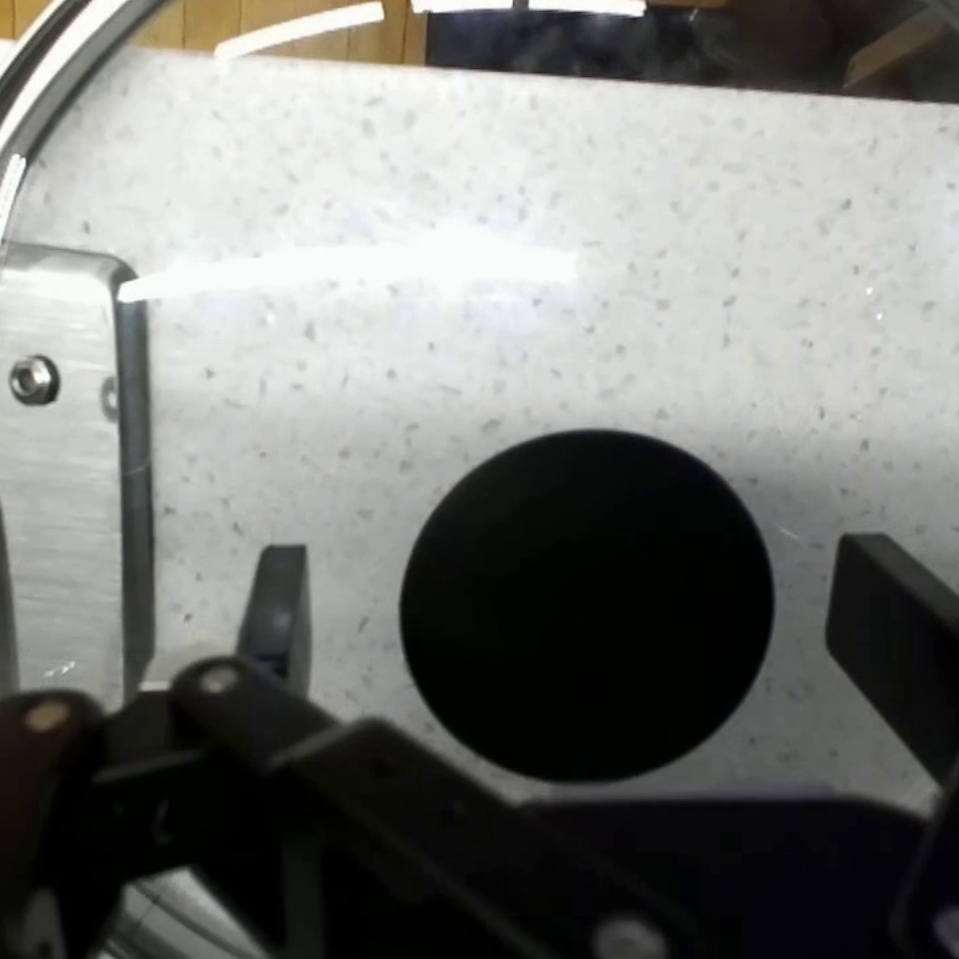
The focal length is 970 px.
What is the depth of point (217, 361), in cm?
21.4
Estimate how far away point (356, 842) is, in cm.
8.5
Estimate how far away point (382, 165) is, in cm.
20.4
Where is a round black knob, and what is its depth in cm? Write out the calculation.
Pixel: (586, 605)
Edge pixels: (400, 606), (774, 606)
Apparent span = 774 - 400 = 374 px
Real span ~ 5.7 cm
Depth = focal length * real span / apparent span = 970 * 5.7 / 374 = 14.8 cm
